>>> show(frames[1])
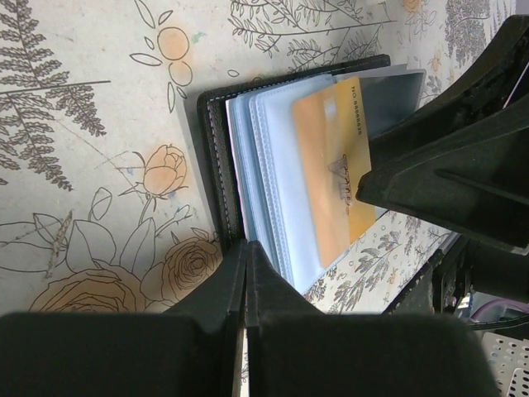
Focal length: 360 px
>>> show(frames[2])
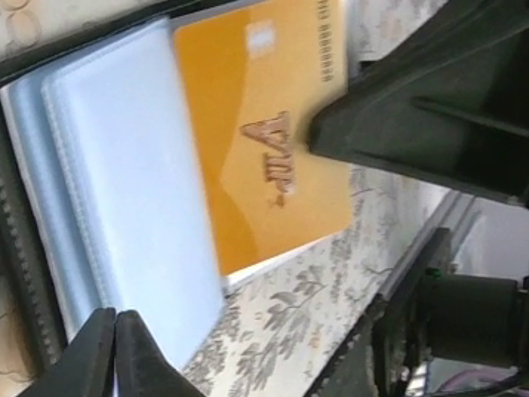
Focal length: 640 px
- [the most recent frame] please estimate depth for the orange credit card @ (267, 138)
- 8.1 inches
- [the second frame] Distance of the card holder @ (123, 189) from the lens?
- 6.1 inches
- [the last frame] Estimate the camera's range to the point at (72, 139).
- 5.4 inches
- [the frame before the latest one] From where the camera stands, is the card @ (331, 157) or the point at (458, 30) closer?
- the card @ (331, 157)
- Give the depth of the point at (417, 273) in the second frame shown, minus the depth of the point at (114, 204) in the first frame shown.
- 14.8 inches
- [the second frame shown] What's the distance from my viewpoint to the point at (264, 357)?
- 10.8 inches
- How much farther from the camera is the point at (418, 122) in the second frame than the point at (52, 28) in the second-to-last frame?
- 5.1 inches
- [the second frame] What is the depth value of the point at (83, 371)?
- 3.8 inches
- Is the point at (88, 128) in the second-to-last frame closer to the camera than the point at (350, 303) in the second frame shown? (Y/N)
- Y
